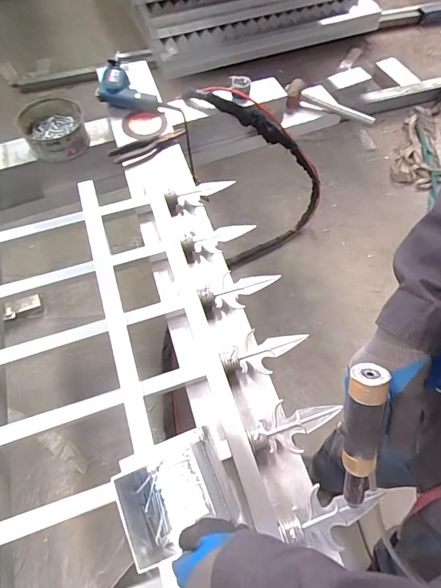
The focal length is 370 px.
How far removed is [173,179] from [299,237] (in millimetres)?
770

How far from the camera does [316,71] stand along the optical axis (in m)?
2.405

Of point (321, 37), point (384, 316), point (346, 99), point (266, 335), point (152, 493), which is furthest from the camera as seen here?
point (321, 37)

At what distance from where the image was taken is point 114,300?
27.74 inches

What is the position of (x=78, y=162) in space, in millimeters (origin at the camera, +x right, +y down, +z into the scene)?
(-411, -380, 1081)

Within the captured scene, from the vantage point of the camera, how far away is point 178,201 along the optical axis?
2.799ft

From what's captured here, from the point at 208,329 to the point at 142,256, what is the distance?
0.218 meters

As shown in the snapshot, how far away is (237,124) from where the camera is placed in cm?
114.4

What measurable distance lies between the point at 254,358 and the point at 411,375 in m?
0.328

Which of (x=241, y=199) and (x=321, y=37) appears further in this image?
(x=321, y=37)

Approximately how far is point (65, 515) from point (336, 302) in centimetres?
120.1

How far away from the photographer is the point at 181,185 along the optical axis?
105.1cm

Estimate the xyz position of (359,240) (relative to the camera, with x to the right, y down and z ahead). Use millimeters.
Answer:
(597, -230, 1614)

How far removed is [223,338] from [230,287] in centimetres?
10.9

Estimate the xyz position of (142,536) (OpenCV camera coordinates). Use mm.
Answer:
(-96, 297, 460)

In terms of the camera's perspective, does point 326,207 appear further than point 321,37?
No

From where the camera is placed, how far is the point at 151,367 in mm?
1380

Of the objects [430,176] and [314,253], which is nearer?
[314,253]

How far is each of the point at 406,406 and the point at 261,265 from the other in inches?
49.13

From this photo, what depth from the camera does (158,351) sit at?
1410 millimetres

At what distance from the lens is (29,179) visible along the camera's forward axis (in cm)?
107.5

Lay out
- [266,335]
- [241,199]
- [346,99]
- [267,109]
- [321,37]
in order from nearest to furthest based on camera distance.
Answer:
[267,109] < [266,335] < [241,199] < [346,99] < [321,37]

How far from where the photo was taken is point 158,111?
105.0 cm
